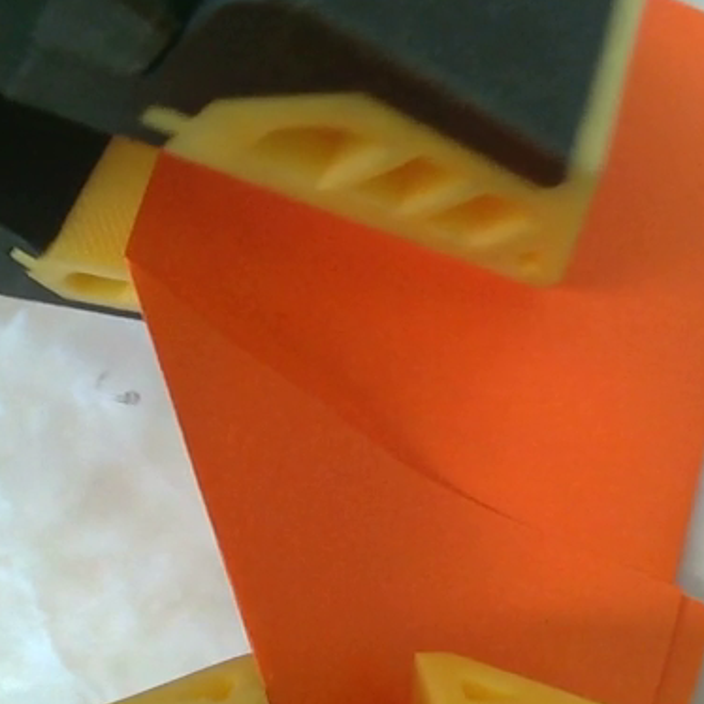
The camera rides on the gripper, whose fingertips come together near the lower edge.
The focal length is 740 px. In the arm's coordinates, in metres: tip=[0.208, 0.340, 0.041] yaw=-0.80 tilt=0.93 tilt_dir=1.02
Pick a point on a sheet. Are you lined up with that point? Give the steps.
Sheet: pixel (496, 422)
Going straight down, the gripper lands at: (362, 691)
Gap right in the image ≈ 0.019 m
Gap up in the image ≈ 0.043 m
Image right, in the arm's axes = (cos(yaw), sin(yaw)) = (cos(-0.80), sin(-0.80)) = (0.697, -0.717)
Image up, in the arm's axes = (-sin(yaw), cos(yaw)) = (0.717, 0.697)
Move = gap right · image right + gap up · image up = 0.019 · (0.697, -0.717) + 0.043 · (0.717, 0.697) = (0.044, 0.016) m
New position = tip + move = (0.208, 0.340) + (0.044, 0.016) = (0.252, 0.356) m
Length of the move = √(0.044² + 0.016²) = 0.047 m
Lined up (within 0.02 m)? 0.047 ≥ 0.02, so no
